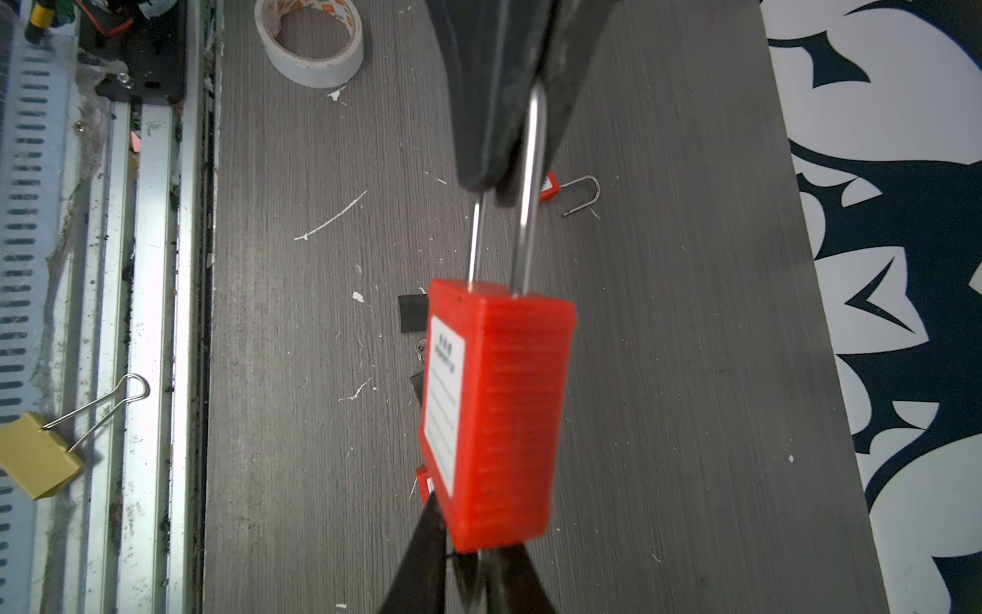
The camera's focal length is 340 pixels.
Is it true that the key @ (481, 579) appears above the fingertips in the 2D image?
No.
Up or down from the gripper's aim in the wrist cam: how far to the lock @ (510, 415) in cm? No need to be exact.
Up by 4 cm.
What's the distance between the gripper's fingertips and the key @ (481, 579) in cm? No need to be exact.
2 cm.
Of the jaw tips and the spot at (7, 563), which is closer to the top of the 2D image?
The jaw tips.
